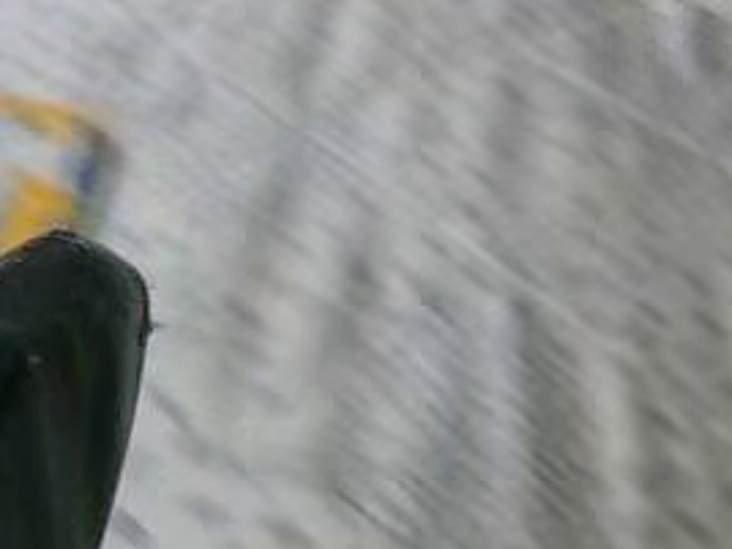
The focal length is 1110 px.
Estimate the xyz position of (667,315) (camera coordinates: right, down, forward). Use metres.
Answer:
(0.087, 0.012, 0.316)

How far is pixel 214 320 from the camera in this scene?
0.990 ft

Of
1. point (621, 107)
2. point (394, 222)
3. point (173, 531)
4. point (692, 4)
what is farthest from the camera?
point (692, 4)

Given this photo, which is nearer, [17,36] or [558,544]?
[558,544]

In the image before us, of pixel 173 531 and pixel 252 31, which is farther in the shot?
pixel 252 31

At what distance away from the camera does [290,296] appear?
311 mm

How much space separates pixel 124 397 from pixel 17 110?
0.282 metres

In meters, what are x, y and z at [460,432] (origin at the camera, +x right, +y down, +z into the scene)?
(0.023, 0.039, 0.276)

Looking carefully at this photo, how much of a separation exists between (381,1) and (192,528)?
0.263 meters

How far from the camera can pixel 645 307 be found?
1.042 ft

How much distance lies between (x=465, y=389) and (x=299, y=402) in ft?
0.141

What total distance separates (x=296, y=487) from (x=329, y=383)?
0.034 metres

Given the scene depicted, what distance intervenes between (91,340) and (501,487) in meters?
0.191

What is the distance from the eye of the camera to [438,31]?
1.427 ft

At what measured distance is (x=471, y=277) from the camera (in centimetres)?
32.3

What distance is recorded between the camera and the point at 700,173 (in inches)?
14.71

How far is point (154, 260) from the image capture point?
32.0cm

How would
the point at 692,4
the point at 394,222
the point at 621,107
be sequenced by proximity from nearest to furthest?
the point at 394,222, the point at 621,107, the point at 692,4

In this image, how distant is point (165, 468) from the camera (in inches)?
10.30

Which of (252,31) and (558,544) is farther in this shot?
(252,31)

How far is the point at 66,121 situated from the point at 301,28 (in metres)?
0.109

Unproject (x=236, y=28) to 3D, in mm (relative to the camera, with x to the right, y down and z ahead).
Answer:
(-49, -93, 423)

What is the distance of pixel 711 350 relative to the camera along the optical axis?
30.6cm
